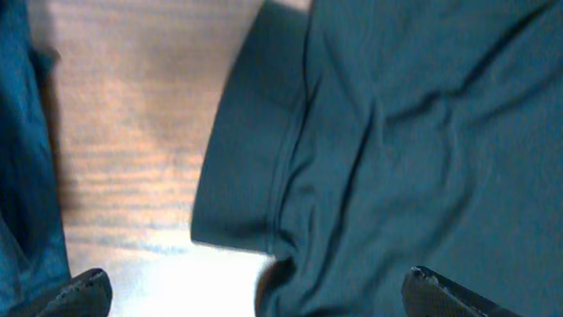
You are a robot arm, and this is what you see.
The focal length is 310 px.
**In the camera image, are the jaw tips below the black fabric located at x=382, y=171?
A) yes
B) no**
A

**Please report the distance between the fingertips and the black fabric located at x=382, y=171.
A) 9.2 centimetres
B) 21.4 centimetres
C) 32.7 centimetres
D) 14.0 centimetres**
B

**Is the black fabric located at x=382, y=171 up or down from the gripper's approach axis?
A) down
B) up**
A

